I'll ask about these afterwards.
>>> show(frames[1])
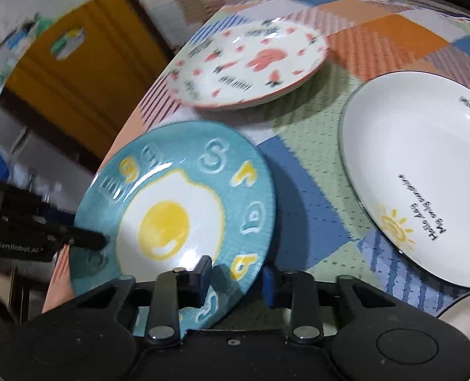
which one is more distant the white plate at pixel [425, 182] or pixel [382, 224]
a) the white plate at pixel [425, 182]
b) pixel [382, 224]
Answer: a)
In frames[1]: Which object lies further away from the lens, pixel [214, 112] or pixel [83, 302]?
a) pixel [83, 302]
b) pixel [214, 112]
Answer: b)
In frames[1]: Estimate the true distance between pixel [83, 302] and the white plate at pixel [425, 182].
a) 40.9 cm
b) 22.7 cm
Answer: b)
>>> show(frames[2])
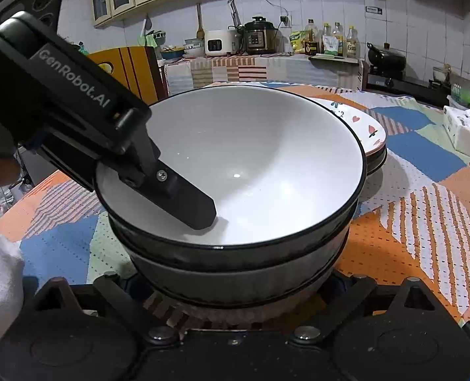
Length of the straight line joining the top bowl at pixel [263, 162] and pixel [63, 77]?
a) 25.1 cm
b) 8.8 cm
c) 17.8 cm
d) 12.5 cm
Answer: d)
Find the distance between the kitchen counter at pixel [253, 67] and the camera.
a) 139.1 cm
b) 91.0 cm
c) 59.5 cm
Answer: a)
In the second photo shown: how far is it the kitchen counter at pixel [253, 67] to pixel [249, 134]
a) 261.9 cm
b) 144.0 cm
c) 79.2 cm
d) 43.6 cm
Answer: b)
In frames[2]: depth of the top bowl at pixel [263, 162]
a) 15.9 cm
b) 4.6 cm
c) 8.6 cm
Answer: a)
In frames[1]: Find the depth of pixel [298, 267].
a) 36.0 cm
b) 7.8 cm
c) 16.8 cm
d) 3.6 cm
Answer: c)
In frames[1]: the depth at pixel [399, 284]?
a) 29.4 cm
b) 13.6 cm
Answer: b)
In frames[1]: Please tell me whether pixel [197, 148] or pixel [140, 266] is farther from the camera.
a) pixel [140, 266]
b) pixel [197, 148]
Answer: b)
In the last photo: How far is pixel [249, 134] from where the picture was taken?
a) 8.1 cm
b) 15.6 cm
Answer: b)
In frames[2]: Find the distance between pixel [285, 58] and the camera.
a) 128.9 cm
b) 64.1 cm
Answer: a)
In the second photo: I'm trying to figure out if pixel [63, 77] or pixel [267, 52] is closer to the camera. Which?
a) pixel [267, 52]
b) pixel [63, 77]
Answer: b)
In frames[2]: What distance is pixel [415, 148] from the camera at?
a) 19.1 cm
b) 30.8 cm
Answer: b)
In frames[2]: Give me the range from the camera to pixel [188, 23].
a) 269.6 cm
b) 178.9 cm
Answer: b)
